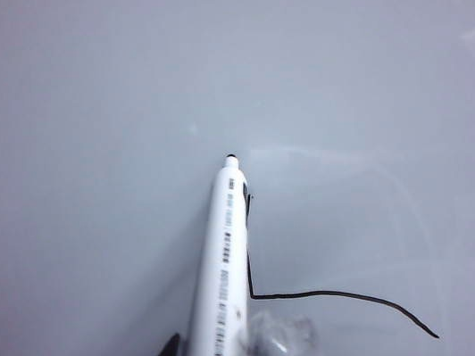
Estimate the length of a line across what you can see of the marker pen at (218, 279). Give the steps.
Actual span ≈ 1.4 cm
Endpoints: (199, 276), (248, 284)
Apparent span = √((248 - 199)² + (284 - 276)²) = 50 px
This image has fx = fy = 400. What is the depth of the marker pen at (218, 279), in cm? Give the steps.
Distance = focal length · actual span / apparent span = 400 · 1.4 / 50 = 11.2 cm
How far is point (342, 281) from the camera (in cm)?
18.6
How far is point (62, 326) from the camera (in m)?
0.229
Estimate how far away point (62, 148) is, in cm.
21.6
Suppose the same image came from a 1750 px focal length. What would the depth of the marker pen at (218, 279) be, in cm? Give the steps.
Distance = focal length · actual span / apparent span = 1750 · 1.4 / 50 = 49.0 cm
